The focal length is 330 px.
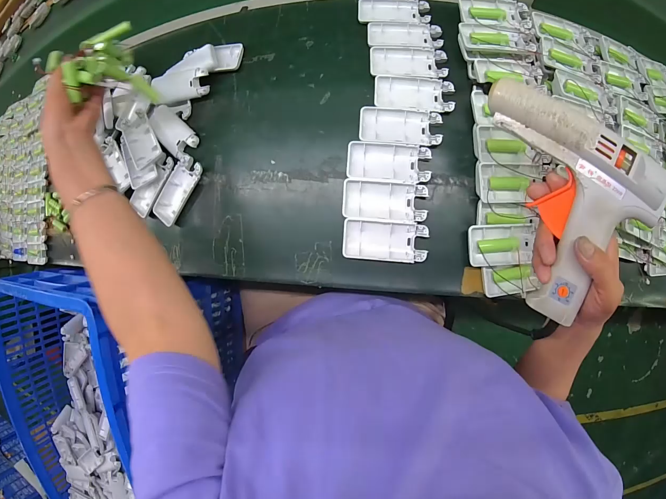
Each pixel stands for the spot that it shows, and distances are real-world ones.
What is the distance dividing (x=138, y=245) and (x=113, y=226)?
0.03 m

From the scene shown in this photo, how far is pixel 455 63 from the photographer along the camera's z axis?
0.34 meters

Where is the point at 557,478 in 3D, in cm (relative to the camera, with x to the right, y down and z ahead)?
(15.5, 15.1, 14.0)

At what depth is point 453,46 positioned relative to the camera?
334mm

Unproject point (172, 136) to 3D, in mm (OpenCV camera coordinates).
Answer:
(-218, -160, 390)

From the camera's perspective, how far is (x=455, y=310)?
48.5 centimetres

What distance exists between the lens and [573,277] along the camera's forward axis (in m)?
0.20

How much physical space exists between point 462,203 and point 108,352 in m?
0.43

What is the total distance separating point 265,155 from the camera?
392mm

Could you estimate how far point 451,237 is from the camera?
1.182 ft

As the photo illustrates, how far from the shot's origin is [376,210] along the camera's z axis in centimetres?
36.5

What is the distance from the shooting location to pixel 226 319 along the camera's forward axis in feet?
2.11

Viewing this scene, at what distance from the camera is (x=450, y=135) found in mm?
349

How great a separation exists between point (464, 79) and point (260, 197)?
296mm

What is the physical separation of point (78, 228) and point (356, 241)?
0.29 m

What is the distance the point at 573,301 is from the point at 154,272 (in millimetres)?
344

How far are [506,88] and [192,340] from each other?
32.9 cm

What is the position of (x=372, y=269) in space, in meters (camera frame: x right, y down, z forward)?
(0.046, 0.023, 0.374)
